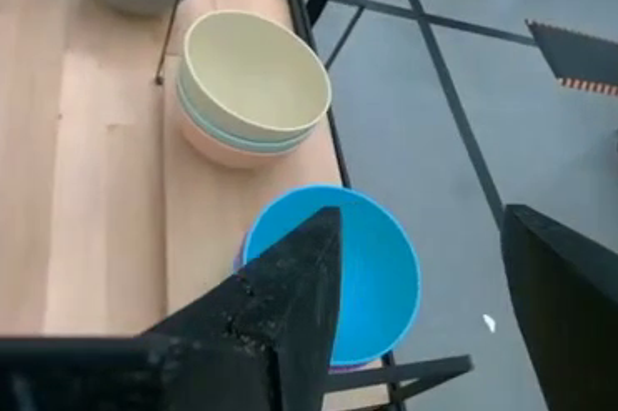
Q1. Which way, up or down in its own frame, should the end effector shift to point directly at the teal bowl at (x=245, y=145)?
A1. Move down.

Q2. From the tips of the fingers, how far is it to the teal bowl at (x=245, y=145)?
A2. I'd put it at 40.9 cm.

